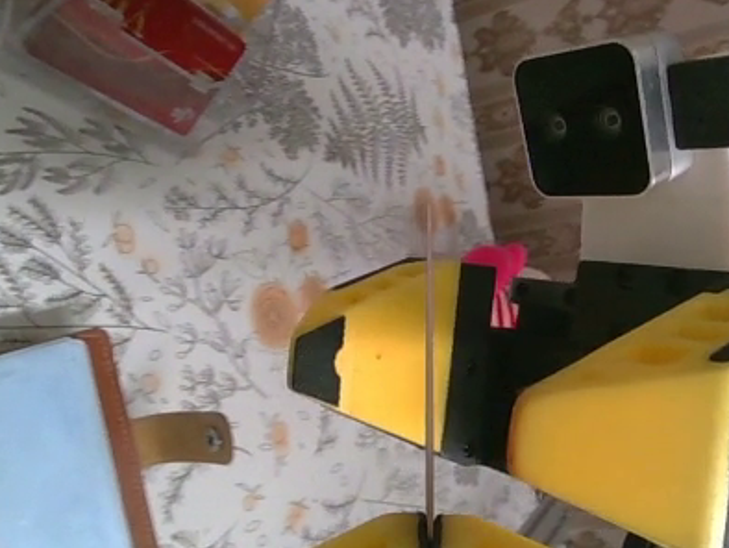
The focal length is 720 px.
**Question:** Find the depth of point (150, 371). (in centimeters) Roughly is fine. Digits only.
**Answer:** 34

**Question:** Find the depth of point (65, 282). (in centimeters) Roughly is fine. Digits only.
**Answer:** 31

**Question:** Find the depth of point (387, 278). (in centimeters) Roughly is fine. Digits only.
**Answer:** 21

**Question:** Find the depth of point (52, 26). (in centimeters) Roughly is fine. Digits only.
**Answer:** 29

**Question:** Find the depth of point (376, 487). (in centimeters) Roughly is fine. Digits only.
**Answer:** 48

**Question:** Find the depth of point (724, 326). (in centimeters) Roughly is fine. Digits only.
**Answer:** 13

